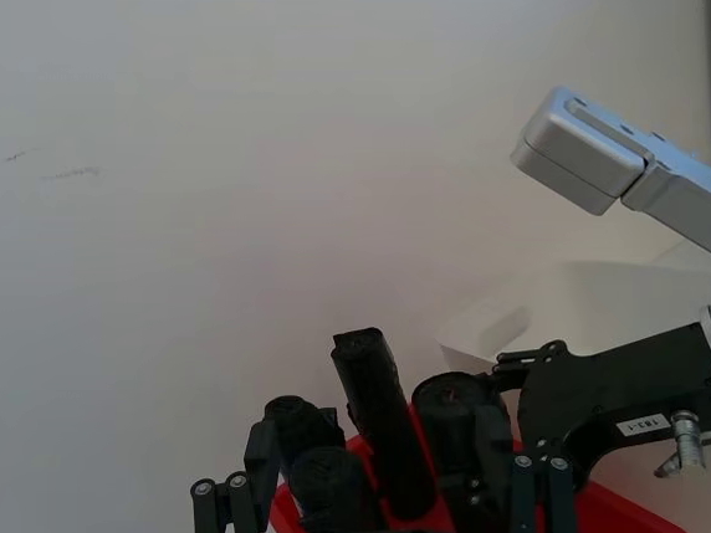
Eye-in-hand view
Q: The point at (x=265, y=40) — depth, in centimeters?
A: 43.6
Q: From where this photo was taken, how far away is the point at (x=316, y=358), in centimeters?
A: 49.2
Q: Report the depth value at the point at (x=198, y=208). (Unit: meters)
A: 0.425
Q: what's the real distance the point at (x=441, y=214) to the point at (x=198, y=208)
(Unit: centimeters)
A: 26.1
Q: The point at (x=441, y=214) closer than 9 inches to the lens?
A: Nope.
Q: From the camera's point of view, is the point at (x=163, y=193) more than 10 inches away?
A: Yep.
